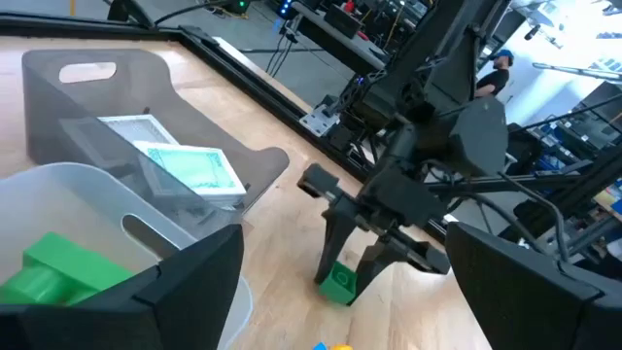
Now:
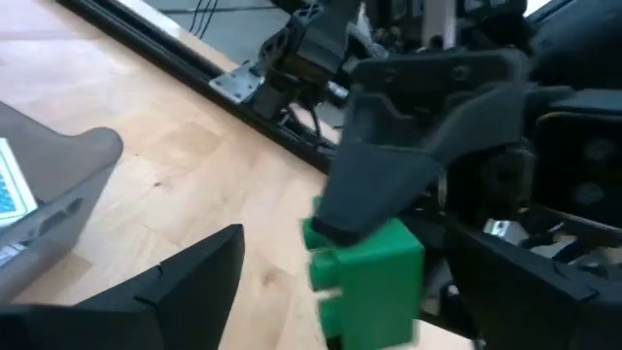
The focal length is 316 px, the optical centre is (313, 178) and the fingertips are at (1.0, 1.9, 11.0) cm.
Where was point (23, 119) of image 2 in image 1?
[227, 138]
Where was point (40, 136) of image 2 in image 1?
[238, 149]
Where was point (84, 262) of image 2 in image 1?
[250, 226]
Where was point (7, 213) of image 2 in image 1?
[232, 187]
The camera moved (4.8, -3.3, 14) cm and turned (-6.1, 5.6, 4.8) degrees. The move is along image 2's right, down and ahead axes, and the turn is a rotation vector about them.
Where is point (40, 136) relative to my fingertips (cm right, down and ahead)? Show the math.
In image 1: (238, 149)
Lens distortion: small
Corrected for the turn = (238, 149) rotated by (6.1, -5.6, -4.8) degrees = (199, 121)
Disparity in x = 199 - 40 = 159 px
Pixels from centre = 199 - 313 = -114 px
Depth = (focal length * move right - pixels from centre * move ahead) / disparity = (316 * 4.8 - (-114) * 14) / 159 = (1516.8 - (-1596)) / 159 = 3112.8 / 159 = 19.6 cm
Right of the camera: about -17.2 cm
Down from the camera: about -2.6 cm
Offset = (right, down, depth) - fingertips = (-17.2, -2.6, 19.6) - (1.0, 1.9, 11.0) = (-18.2, -4.5, 8.6) cm
If I closed now, would that point be between the fingertips? no
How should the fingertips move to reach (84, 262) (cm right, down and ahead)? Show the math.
In image 1: (250, 226)
Lens distortion: small
Corrected for the turn = (250, 226) rotated by (6.1, -5.6, -4.8) degrees = (221, 199)
Disparity in x = 221 - 84 = 137 px
Pixels from centre = 221 - 313 = -92 px
Depth = (focal length * move right - pixels from centre * move ahead) / disparity = (316 * 4.8 - (-92) * 14) / 137 = (1516.8 - (-1288)) / 137 = 2804.8 / 137 = 20.5 cm
Right of the camera: about -15.1 cm
Down from the camera: about 5.6 cm
Offset = (right, down, depth) - fingertips = (-15.1, 5.6, 20.5) - (1.0, 1.9, 11.0) = (-16.1, 3.7, 9.5) cm
If I closed now, would that point be between the fingertips? no
